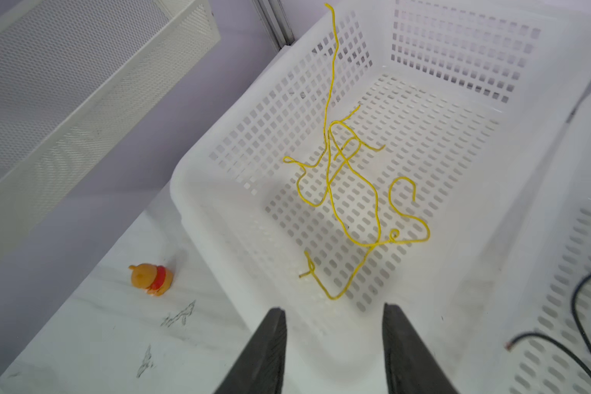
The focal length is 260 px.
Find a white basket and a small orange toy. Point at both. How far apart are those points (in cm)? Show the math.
White basket: pixel (464, 69), depth ≈ 31.5 cm
Small orange toy: pixel (152, 277), depth ≈ 30.5 cm
Offset in the image plane ≈ 44.0 cm
Depth offset = 31.5 − 30.5 = 1.0 cm
Distance = √(offset in the image plane² + depth offset²) = √(44.0² + 1.0²) = 44.0 cm
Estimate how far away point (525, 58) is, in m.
0.26
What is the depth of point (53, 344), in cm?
33.5
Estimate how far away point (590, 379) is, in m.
0.19
